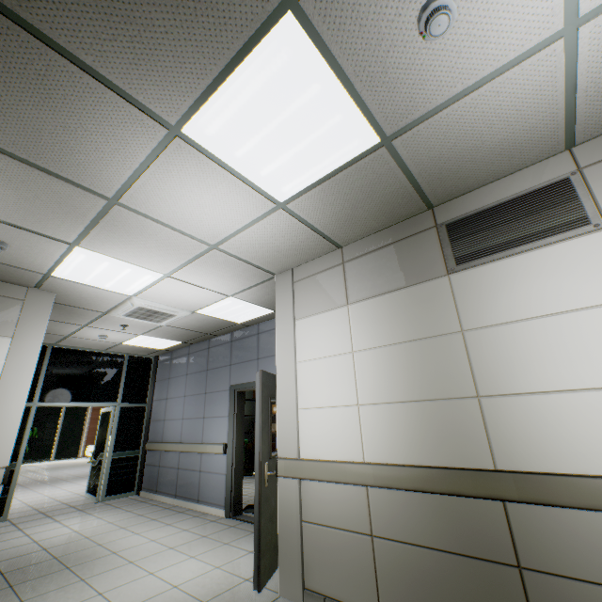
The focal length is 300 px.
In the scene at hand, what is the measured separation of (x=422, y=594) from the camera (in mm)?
2127

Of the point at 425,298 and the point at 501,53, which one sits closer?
the point at 501,53

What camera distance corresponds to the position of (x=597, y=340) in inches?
74.4

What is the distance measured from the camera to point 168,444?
265 inches

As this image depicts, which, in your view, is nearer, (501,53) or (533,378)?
(501,53)

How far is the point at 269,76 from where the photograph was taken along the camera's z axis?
65.8 inches

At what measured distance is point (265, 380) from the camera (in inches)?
142

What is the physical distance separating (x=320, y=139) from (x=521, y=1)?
1.15 m

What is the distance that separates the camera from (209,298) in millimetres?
4625

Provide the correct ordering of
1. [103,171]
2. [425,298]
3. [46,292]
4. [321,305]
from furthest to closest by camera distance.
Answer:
1. [46,292]
2. [321,305]
3. [425,298]
4. [103,171]

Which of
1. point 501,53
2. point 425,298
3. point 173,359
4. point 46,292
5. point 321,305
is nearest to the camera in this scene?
point 501,53

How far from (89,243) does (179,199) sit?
1.29m

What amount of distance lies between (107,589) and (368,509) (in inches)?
111

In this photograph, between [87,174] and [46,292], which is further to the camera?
[46,292]

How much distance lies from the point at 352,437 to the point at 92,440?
2038cm

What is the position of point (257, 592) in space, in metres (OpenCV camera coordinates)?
(-0.42, 2.77, 2.86)

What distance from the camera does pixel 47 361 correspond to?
652cm

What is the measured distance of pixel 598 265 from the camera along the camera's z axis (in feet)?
6.48

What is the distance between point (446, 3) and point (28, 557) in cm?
673

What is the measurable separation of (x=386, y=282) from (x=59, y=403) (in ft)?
24.3

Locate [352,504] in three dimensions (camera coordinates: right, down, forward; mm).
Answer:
(443, 1761, 2604)

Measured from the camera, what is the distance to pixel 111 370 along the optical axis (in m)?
7.45

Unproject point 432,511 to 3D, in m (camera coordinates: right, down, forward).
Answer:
(0.97, 1.55, 2.22)
